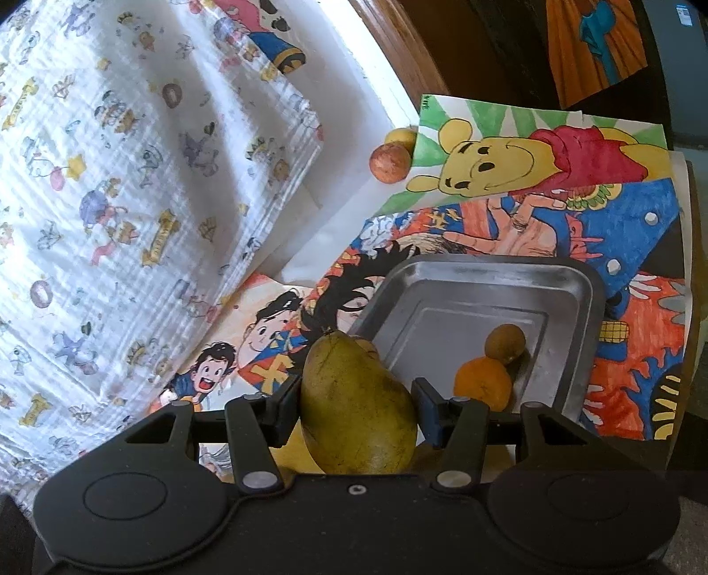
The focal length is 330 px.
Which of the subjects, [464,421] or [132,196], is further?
[132,196]

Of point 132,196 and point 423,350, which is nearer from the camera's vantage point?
point 423,350

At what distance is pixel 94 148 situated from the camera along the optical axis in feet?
0.850

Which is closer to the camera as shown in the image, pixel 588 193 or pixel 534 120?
pixel 588 193

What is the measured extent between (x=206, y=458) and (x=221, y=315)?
0.714 feet

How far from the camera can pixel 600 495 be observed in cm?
4.3

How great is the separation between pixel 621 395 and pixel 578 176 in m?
0.253

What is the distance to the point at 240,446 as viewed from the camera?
2.59 inches

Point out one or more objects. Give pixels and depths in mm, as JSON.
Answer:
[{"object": "metal tray", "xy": [487, 283], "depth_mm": 266}, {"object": "apple", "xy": [390, 162], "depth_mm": 466}, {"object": "orange", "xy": [483, 384], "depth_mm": 184}, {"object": "kiwi", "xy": [505, 343], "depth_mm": 197}, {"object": "greenish pear", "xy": [361, 409], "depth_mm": 109}]

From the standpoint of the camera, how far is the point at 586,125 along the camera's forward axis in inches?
12.61

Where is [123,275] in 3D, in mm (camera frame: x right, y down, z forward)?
(-281, -35, 326)

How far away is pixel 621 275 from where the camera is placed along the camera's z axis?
18.2 centimetres

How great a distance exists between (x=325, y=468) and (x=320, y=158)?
478mm

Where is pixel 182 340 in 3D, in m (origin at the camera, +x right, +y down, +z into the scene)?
(-0.233, 0.047, 0.398)

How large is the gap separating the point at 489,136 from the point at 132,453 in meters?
0.520

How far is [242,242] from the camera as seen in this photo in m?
0.426

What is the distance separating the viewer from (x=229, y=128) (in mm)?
368

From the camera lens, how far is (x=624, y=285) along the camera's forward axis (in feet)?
0.587
